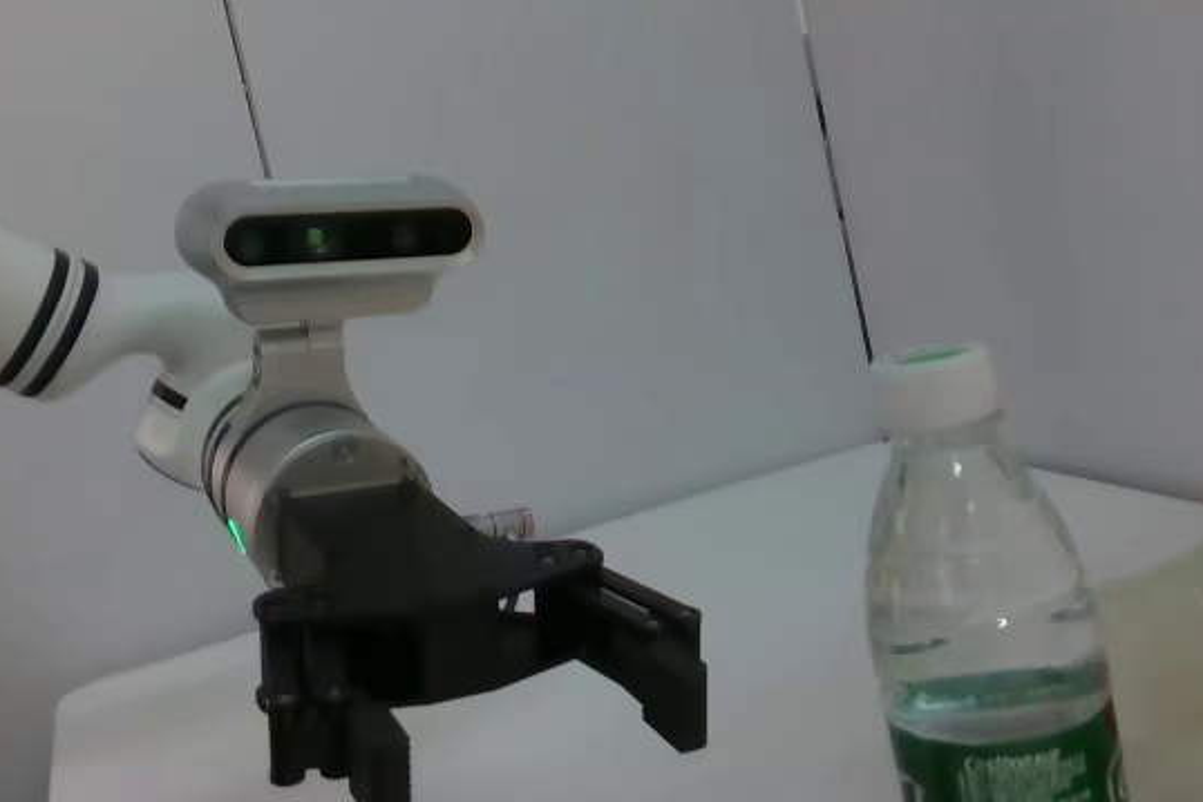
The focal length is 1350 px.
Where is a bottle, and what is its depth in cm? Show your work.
Pixel: (989, 657)
Edge pixels: (868, 601), (1082, 564)
Size in the image = √((1082 − 868)² + (601 − 564)²) = 217 px
Real size ≈ 5.5 cm
Depth = focal length × real size / size in the image = 1350 × 5.5 / 217 = 34.2 cm
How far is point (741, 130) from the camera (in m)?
0.970
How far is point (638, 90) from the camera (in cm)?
94.5
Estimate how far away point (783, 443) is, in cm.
98.4
